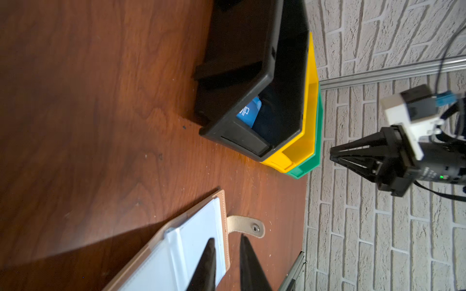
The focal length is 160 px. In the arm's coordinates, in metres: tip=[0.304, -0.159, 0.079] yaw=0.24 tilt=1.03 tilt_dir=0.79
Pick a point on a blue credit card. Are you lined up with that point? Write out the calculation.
Blue credit card: pixel (246, 115)
Spot straight below the gripper: (156, 218)
Gap right in the picture: about 0.113 m
Gap up in the picture: about 0.094 m
Picture right, in the arm's axes = (cos(yaw), sin(yaw)) = (cos(0.24), sin(0.24)) = (0.971, 0.238)
Picture up, in the arm's axes = (-sin(yaw), cos(yaw)) = (-0.238, 0.971)
Move = gap right * picture right + gap up * picture up = 0.113 * (0.971, 0.238) + 0.094 * (-0.238, 0.971) = (0.087, 0.118) m
Goal = tip + move = (0.304, -0.159) + (0.087, 0.118) = (0.391, -0.041) m
Length of the move = sqrt(0.087^2 + 0.118^2) = 0.147 m
Lined up (within 0.02 m)? 0.147 >= 0.02, so no
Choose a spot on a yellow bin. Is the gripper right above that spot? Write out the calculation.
Yellow bin: pixel (300, 149)
Spot straight below the gripper: (156, 218)
Gap right in the picture: about 0.257 m
Gap up in the picture: about 0.054 m
Picture right, in the arm's axes = (cos(yaw), sin(yaw)) = (cos(0.24), sin(0.24)) = (0.971, 0.238)
Picture up, in the arm's axes = (-sin(yaw), cos(yaw)) = (-0.238, 0.971)
Move = gap right * picture right + gap up * picture up = 0.257 * (0.971, 0.238) + 0.054 * (-0.238, 0.971) = (0.237, 0.114) m
Goal = tip + move = (0.304, -0.159) + (0.237, 0.114) = (0.541, -0.045) m
Length of the move = sqrt(0.237^2 + 0.114^2) = 0.263 m
Lined up (within 0.02 m)? 0.263 >= 0.02, so no
